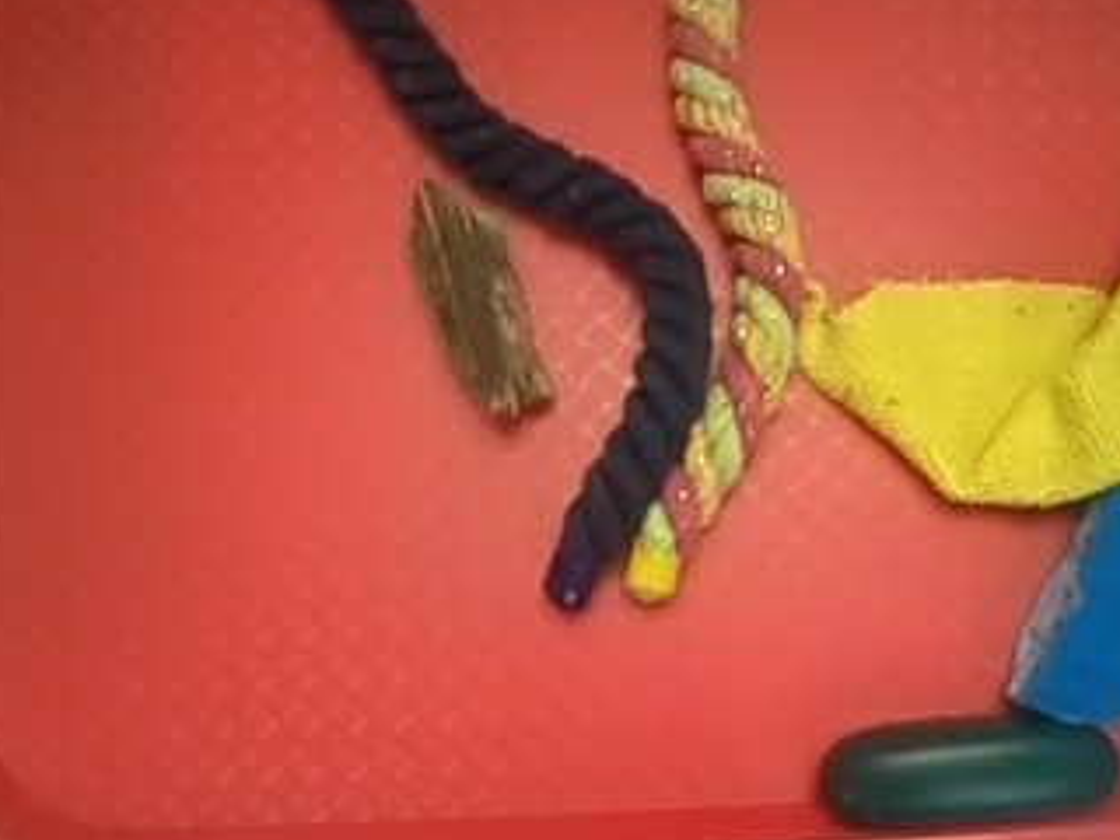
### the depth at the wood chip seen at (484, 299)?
287 mm.

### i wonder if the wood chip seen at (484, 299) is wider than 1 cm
Yes.

